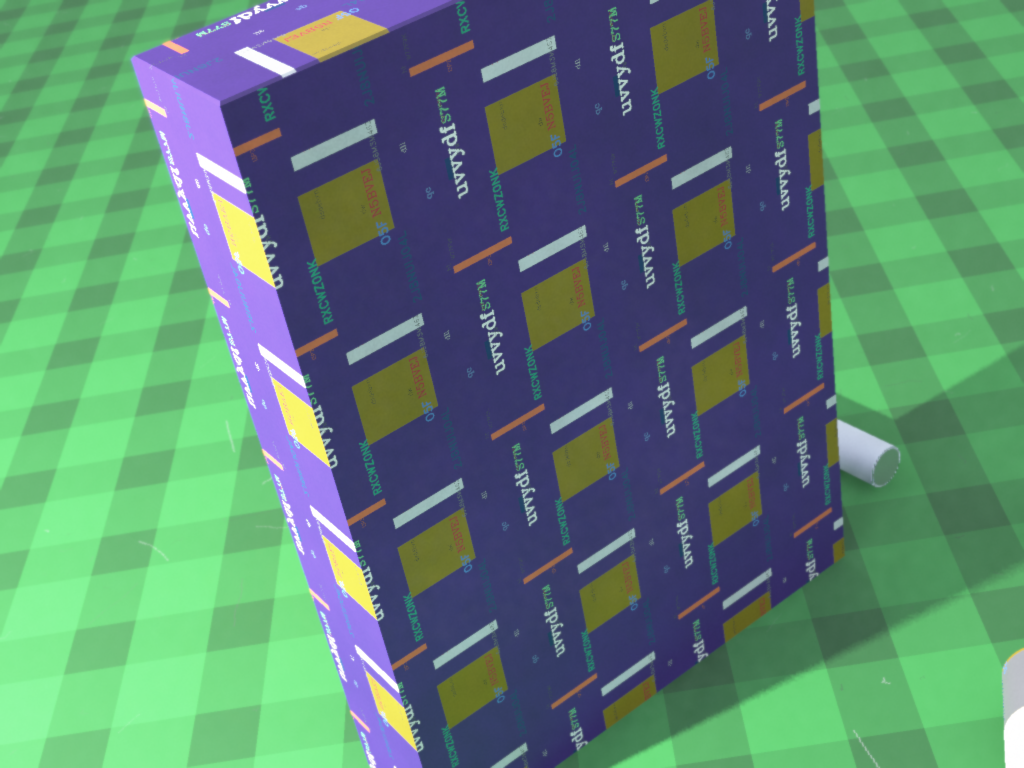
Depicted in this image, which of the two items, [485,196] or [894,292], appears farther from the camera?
[894,292]

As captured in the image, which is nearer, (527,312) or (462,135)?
(462,135)

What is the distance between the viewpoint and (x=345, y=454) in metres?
0.41

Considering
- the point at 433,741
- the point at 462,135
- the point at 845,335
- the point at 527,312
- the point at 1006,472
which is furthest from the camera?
the point at 845,335

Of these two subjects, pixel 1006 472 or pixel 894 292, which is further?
pixel 894 292

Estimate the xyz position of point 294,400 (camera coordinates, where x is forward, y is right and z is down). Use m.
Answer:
(0.408, -0.060, 0.005)

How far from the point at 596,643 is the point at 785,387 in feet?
0.36

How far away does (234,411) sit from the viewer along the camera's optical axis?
74.3 cm

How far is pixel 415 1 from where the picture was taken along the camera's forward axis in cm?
38.0

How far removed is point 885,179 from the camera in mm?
821

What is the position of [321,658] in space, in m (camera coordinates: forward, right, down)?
(0.589, -0.075, 0.109)

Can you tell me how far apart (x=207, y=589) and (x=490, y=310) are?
0.27m

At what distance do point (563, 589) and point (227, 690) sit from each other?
0.17 m

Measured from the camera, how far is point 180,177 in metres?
0.40

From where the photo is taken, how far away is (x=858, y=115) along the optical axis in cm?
88.8

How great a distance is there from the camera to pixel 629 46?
41.7cm

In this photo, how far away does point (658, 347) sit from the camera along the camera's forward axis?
47.2 cm

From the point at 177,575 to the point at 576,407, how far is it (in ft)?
0.85

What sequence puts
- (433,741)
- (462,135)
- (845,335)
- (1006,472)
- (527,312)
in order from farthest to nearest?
(845,335)
(1006,472)
(433,741)
(527,312)
(462,135)

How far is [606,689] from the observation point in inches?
20.65

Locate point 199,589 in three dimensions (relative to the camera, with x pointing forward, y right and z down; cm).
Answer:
(63.6, -13.4, 8.8)

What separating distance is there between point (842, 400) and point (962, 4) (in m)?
0.44

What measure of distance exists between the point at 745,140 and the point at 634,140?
47 mm
